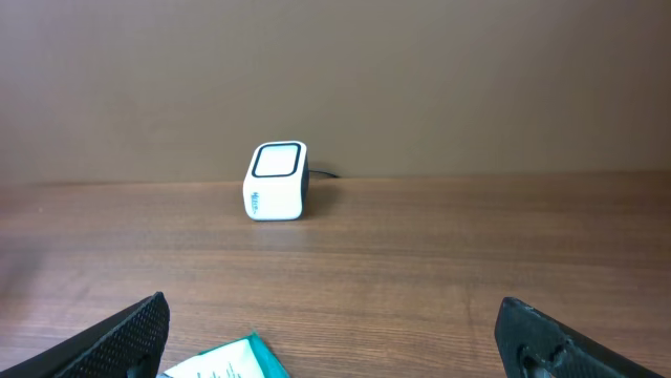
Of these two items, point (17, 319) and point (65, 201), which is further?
point (65, 201)

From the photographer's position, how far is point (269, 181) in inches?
20.07

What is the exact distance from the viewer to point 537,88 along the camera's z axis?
522 millimetres

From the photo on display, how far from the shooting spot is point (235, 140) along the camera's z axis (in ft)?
2.112

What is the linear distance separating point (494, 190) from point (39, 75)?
855 millimetres

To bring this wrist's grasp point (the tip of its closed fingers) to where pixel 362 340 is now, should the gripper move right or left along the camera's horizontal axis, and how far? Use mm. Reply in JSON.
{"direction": "right", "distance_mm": 28}

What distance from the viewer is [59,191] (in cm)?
71.7

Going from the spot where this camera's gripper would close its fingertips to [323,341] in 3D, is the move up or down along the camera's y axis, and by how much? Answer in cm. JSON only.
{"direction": "down", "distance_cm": 10.7}

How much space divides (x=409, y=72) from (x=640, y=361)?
43.8 cm

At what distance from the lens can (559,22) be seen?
1.570 ft

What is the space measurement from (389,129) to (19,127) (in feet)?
2.514

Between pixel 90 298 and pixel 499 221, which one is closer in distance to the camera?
pixel 90 298

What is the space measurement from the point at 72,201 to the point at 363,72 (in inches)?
24.24

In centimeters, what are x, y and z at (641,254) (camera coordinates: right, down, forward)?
(34.5, 7.4, 37.7)

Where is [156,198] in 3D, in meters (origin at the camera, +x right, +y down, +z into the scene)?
(-0.329, 0.021, 0.636)

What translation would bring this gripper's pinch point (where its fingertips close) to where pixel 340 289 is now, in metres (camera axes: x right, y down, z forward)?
(0.009, 0.076, 0.278)

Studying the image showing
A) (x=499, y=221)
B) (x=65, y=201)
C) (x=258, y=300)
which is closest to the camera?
(x=258, y=300)

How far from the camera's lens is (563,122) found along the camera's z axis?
0.539 meters

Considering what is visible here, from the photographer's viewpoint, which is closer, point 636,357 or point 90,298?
point 636,357

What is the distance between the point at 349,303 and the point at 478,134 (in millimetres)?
378

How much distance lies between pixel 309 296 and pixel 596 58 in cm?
52.6

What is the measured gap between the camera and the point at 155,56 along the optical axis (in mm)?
593

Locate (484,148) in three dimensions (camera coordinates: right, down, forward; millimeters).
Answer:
(260, -67, 578)

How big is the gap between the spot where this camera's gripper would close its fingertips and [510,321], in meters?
0.047

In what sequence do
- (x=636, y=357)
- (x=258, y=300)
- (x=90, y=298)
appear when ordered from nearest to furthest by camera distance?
1. (x=636, y=357)
2. (x=258, y=300)
3. (x=90, y=298)

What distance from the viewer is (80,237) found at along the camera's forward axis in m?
0.532

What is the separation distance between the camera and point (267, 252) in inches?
17.71
